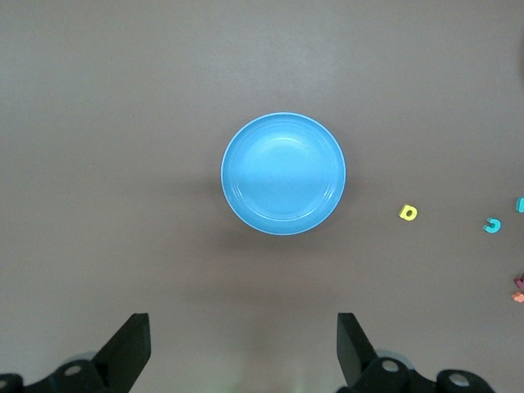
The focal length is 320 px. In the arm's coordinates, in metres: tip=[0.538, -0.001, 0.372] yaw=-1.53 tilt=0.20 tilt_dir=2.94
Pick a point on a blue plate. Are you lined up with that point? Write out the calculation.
Blue plate: at (282, 163)
Spot straight below the gripper: (268, 174)
Error right in the image ≈ 0.024 m
Error up in the image ≈ 0.017 m
Image right, in the arm's axes = (cos(yaw), sin(yaw)) = (cos(-1.53), sin(-1.53)) = (0.041, -0.999)
Image up, in the arm's axes = (-sin(yaw), cos(yaw)) = (0.999, 0.041)
Move = error right · image right + error up · image up = 0.024 · (0.041, -0.999) + 0.017 · (0.999, 0.041) = (0.018, -0.023) m
Target = tip + move = (0.538, -0.001) + (0.018, -0.023) = (0.556, -0.024) m
Distance to move = √(0.018² + (-0.023)²) = 0.029 m
Lined up (within 0.02 m)? 0.029 ≥ 0.02, so no
